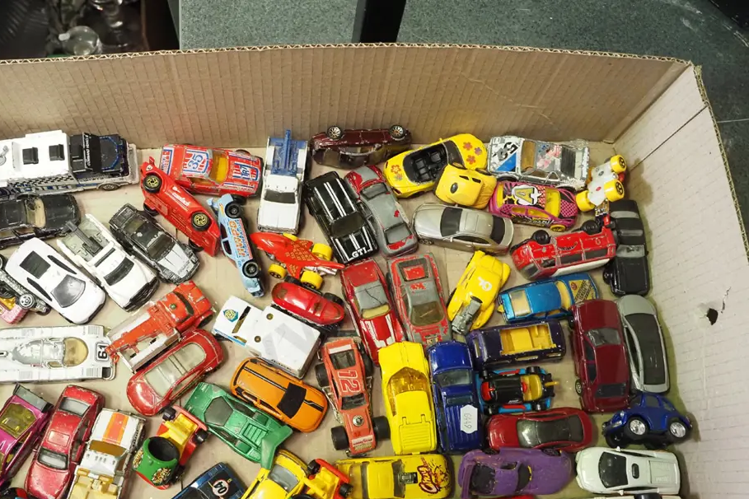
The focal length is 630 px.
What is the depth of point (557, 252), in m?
0.453
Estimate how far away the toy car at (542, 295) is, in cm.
46.2
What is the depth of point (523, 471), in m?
0.399
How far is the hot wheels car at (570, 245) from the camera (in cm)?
46.7
